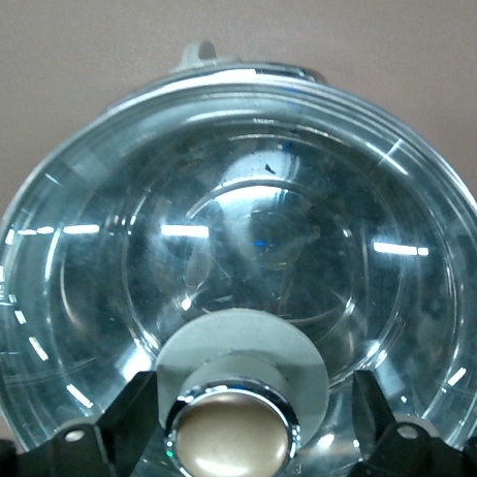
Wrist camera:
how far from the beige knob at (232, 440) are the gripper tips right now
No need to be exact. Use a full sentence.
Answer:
The Euclidean distance from the gripper fingertips to the beige knob at (232, 440) is 4 cm.
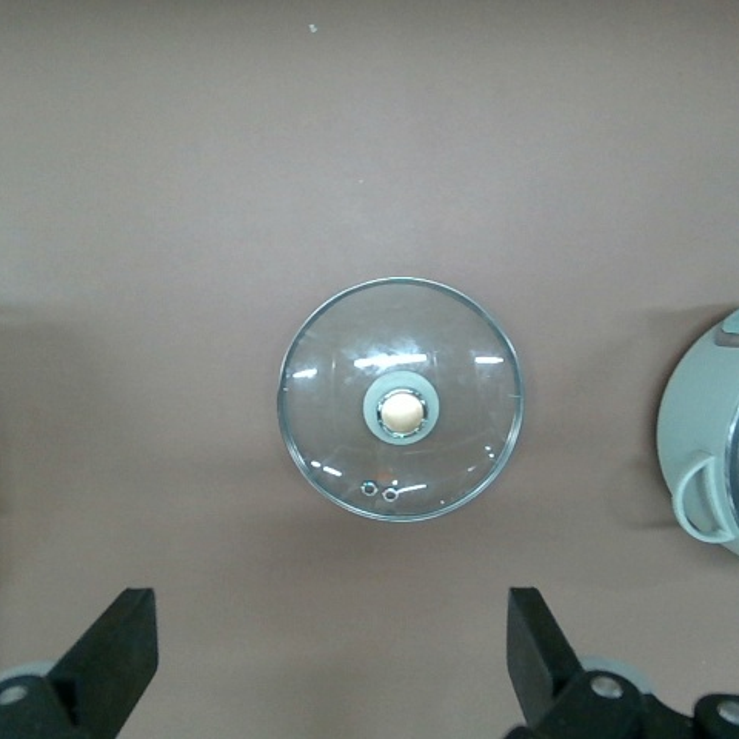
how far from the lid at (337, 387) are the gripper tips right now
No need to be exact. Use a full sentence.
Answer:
The Euclidean distance from the gripper fingertips to the lid at (337, 387) is 43 cm.
